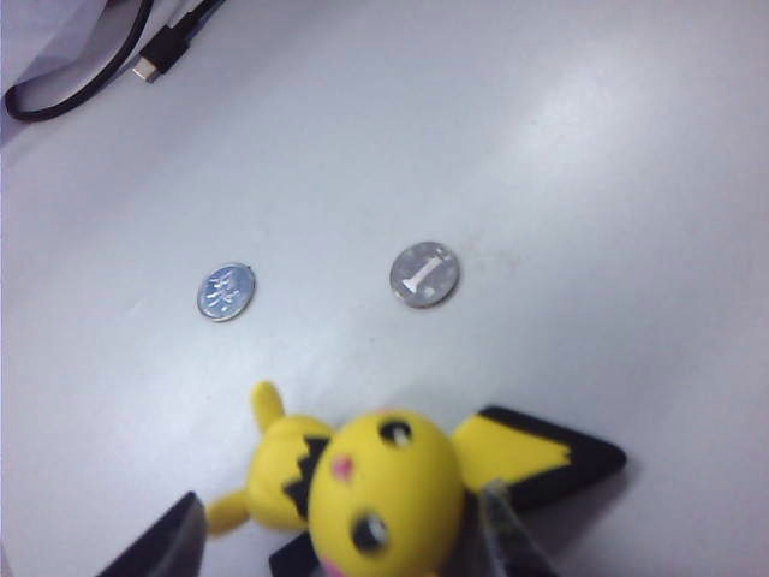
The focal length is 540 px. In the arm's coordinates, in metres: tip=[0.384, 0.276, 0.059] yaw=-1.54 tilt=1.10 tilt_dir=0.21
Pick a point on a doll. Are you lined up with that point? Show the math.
Doll: at (374, 494)
Spot straight below the gripper: (344, 501)
Error right in the picture ≈ 0.005 m
Error up in the picture ≈ 0.001 m
Picture right, in the arm's axes = (cos(yaw), sin(yaw)) = (cos(-1.54), sin(-1.54)) = (0.031, -1.000)
Picture up, in the arm's axes = (-sin(yaw), cos(yaw)) = (1.000, 0.031)
Move = error right · picture right + error up · picture up = 0.005 · (0.031, -1.000) + 0.001 · (1.000, 0.031) = (0.001, -0.005) m
Target = tip + move = (0.384, 0.276) + (0.001, -0.005) = (0.385, 0.271) m
Distance to move = √(0.001² + (-0.005)²) = 0.005 m
Lined up (within 0.02 m)? 0.005 < 0.02, so yes
